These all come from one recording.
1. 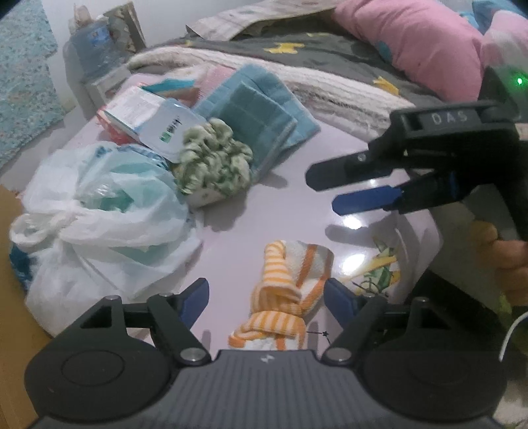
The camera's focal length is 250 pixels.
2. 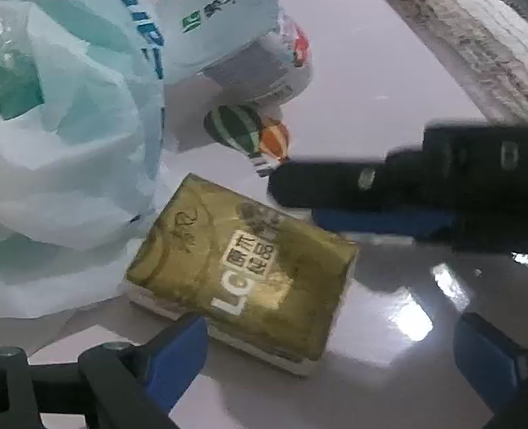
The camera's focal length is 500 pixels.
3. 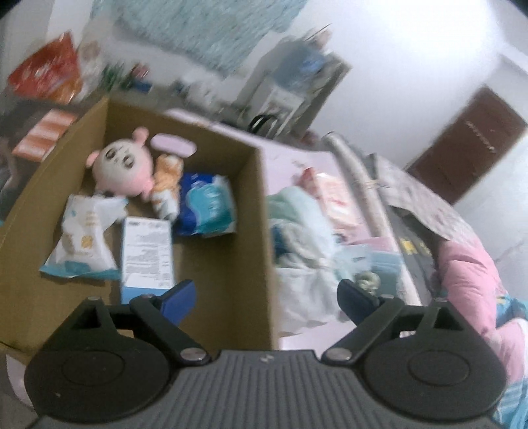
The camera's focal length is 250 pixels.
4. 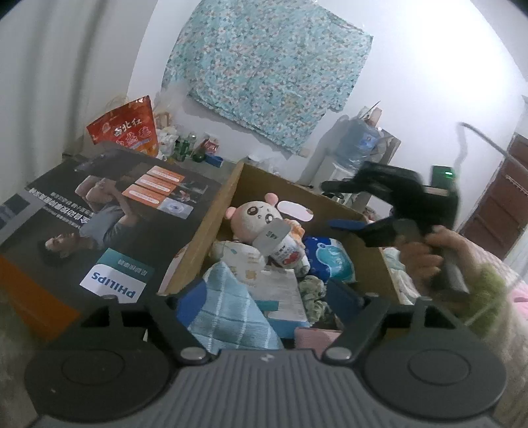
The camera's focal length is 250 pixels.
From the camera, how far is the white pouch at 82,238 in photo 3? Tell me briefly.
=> The camera is 23.2 centimeters from the white pouch at 82,238 in photo 3.
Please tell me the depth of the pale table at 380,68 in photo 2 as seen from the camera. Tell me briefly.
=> Estimated at 29.3 centimeters.
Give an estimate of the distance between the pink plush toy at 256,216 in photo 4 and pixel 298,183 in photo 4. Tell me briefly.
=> That's roughly 172.8 centimeters.
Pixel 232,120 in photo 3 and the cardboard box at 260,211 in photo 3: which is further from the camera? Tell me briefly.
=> Pixel 232,120 in photo 3 is more distant.
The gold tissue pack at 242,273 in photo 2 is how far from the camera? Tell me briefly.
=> The camera is 17.5 centimeters from the gold tissue pack at 242,273 in photo 2.
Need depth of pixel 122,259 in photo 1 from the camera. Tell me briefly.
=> 17.5 centimeters from the camera.
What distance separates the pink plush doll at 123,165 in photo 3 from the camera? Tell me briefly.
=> Close to 30.3 centimeters.
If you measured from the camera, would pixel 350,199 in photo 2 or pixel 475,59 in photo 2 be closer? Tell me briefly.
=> Looks like pixel 350,199 in photo 2.
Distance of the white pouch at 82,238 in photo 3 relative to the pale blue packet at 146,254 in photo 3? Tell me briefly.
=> Roughly 9.1 centimeters.
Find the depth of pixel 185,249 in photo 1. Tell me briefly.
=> Its depth is about 20.8 centimeters.
